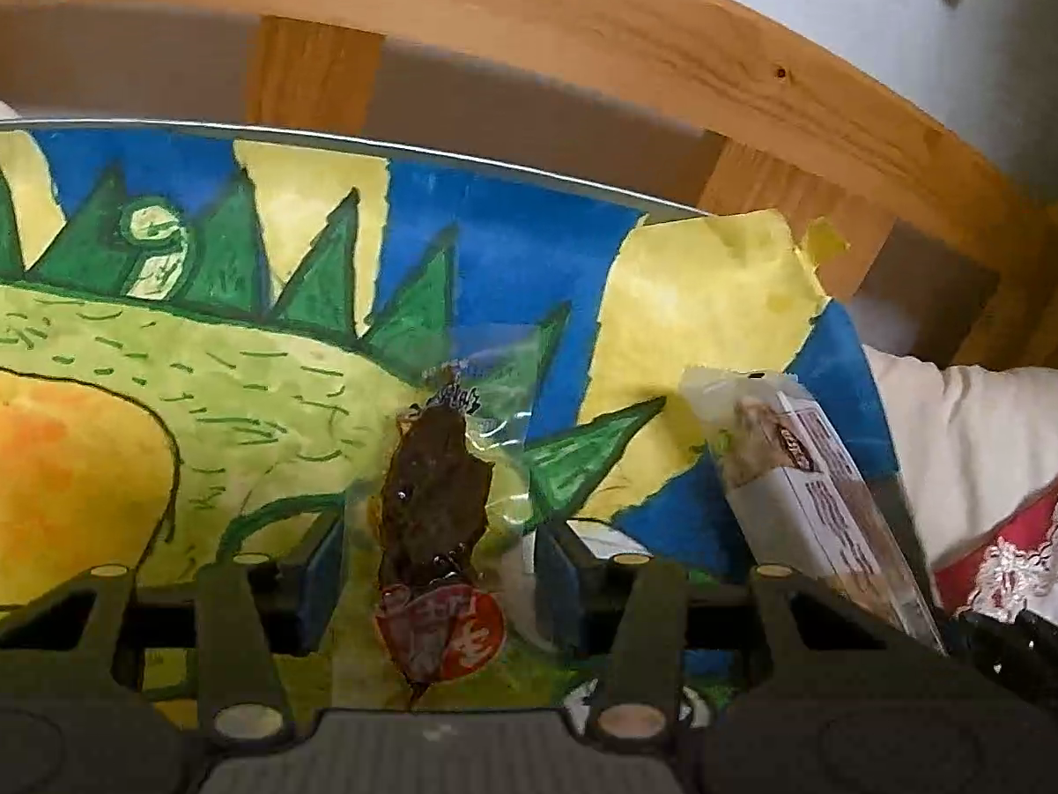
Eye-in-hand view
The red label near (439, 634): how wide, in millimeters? 27 mm
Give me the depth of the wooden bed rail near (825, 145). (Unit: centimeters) 23.7 cm
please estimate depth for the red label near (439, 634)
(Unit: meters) 0.135 m
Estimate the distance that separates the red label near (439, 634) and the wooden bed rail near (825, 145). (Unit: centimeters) 25.2 cm
